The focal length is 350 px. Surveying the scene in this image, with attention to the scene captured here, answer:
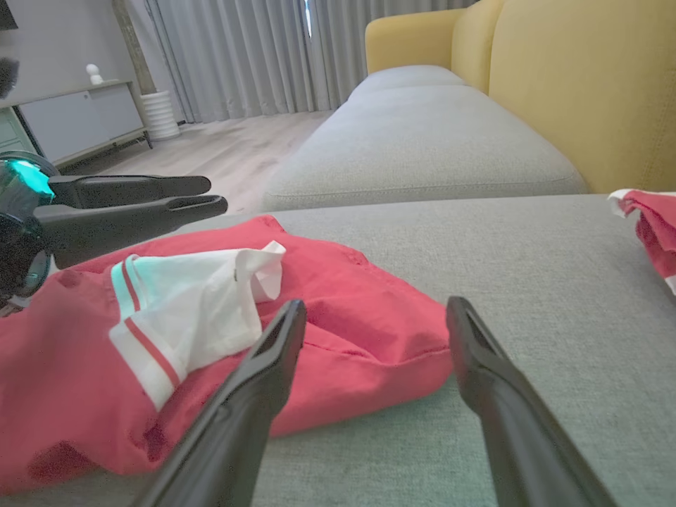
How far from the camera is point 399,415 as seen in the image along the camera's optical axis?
6.18 inches

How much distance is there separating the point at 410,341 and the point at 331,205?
0.438m

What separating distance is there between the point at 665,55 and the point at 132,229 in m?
0.597

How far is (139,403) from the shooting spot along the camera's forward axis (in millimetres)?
148

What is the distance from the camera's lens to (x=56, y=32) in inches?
100.56

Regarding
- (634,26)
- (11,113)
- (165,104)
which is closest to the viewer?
(634,26)

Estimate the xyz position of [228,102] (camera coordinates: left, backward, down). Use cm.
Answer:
(109.3, -372.6, -151.8)

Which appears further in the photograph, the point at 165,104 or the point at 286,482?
the point at 165,104

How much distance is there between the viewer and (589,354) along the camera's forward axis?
16.7 cm

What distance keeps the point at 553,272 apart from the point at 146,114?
3.328 meters

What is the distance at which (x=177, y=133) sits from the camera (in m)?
3.260

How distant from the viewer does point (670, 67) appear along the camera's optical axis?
15.42 inches

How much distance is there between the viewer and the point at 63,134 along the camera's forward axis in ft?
7.220

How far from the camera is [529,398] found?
0.064 m

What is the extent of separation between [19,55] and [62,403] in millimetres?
3068

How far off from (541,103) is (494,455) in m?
0.910

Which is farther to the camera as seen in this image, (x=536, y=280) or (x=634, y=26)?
(x=634, y=26)

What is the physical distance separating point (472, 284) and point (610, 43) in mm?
538

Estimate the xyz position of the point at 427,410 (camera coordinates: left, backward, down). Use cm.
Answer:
(-4.3, -15.6, 7.4)

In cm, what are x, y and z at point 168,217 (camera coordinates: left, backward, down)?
(8.7, -18.9, -1.8)

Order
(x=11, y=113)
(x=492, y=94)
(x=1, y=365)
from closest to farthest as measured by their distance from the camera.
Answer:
(x=1, y=365), (x=492, y=94), (x=11, y=113)

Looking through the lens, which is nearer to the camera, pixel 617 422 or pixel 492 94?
pixel 617 422

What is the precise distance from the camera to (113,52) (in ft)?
9.894
